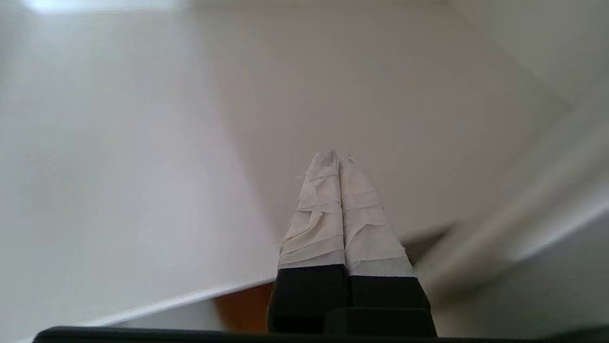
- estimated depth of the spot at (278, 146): 36.4 cm
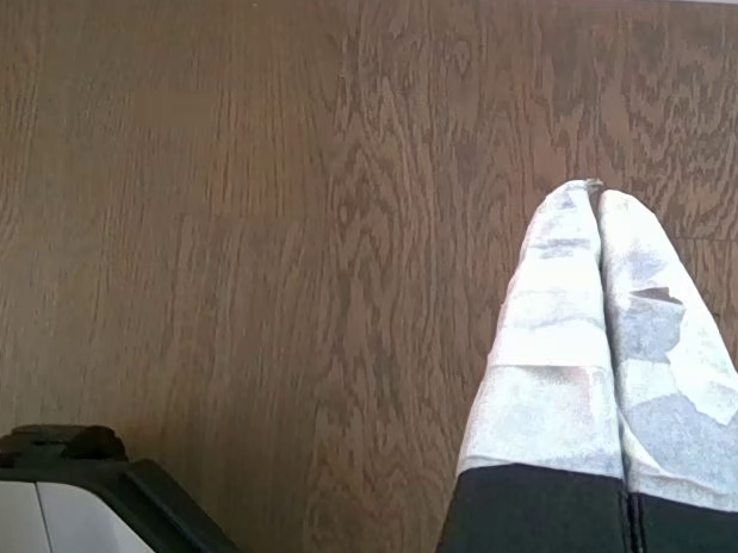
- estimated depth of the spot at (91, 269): 72.6 cm
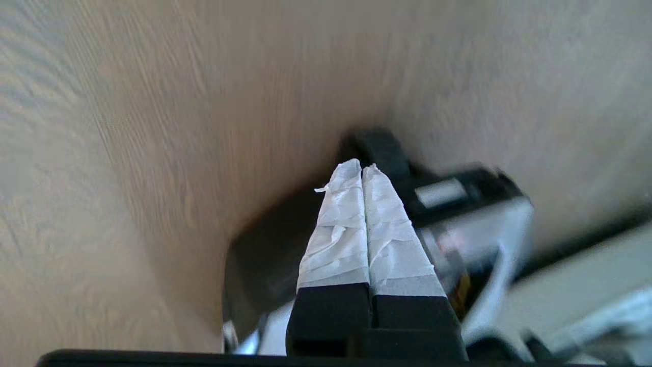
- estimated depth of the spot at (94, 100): 37.8 cm
